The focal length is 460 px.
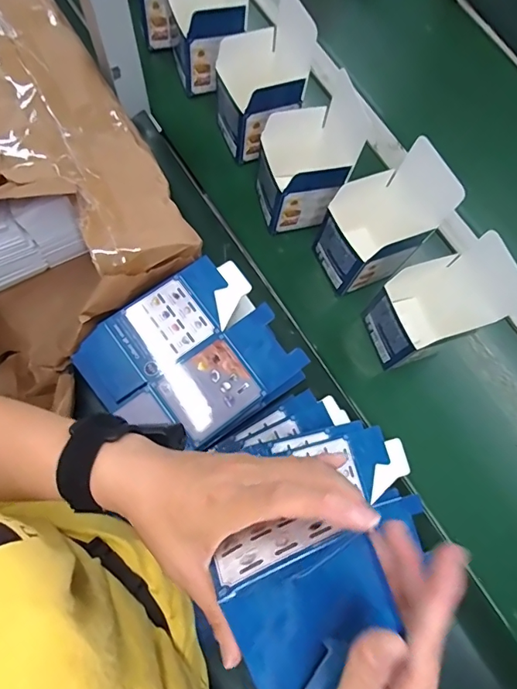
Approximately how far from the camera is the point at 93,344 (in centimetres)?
45.9

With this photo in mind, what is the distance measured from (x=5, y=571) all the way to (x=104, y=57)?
54.3 cm

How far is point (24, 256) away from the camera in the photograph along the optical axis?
0.52 m

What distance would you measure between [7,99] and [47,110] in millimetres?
41

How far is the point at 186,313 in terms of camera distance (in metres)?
0.47

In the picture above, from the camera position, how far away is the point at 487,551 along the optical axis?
21.70 inches

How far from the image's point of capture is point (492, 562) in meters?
0.55

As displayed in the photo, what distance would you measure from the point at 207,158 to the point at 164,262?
275mm

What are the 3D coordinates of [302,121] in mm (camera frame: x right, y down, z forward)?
(51, -259, 532)

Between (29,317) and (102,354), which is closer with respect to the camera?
(102,354)

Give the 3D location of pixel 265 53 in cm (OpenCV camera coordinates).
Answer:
(0.8, -36.2, 56.9)

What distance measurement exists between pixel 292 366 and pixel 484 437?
0.942ft

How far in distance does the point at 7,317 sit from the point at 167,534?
16.68 inches

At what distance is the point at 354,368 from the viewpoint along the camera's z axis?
61.5 cm

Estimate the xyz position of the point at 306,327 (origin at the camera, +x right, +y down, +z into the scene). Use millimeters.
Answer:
(66, -23, 621)

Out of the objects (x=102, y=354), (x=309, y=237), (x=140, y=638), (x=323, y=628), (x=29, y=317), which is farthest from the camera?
(x=309, y=237)

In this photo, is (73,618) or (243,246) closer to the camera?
(73,618)

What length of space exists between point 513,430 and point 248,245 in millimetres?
411

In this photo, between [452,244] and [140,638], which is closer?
[140,638]

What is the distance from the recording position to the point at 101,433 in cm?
28.1

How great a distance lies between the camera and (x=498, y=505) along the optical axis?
1.833ft

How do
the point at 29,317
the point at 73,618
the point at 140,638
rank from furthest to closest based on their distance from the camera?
1. the point at 29,317
2. the point at 140,638
3. the point at 73,618

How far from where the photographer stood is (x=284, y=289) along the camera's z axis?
24.26 inches
